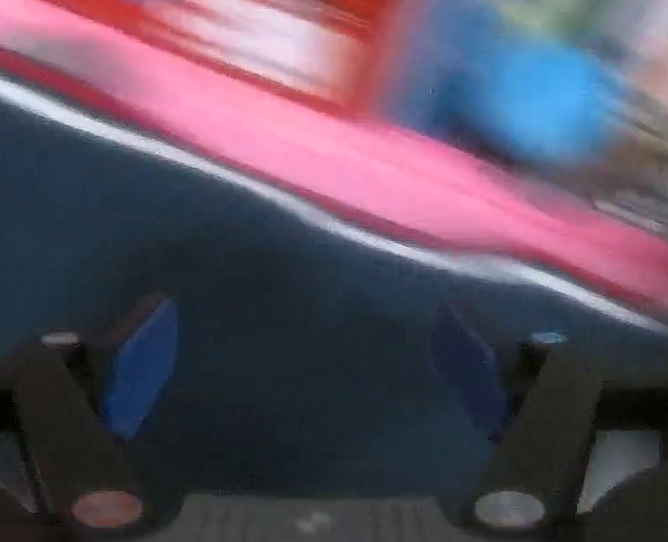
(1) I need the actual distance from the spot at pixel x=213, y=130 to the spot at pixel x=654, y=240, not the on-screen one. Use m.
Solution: 0.286m.
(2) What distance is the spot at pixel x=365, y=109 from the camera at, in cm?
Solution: 40.2cm.
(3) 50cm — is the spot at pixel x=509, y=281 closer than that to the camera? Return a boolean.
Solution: True
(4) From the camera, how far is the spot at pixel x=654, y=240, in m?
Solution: 0.413m.
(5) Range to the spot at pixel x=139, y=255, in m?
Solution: 0.254m.
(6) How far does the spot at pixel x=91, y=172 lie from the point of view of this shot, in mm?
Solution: 278mm.
